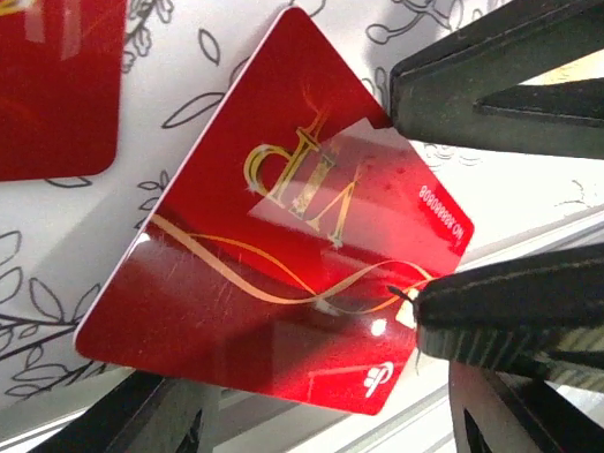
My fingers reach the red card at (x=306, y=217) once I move 0.5 cm left, 2.9 cm up and 0.2 cm forward.
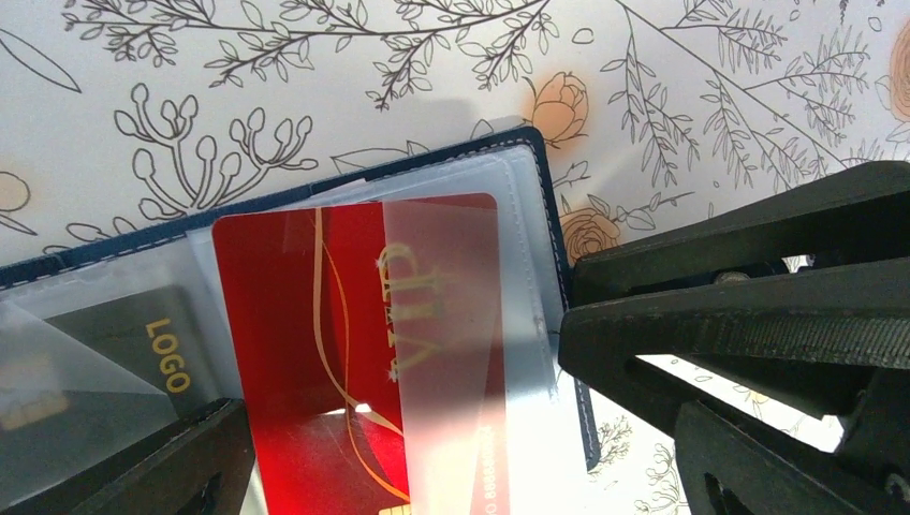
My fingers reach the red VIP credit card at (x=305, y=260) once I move 3.1 cm left, 3.4 cm up and 0.7 cm forward.
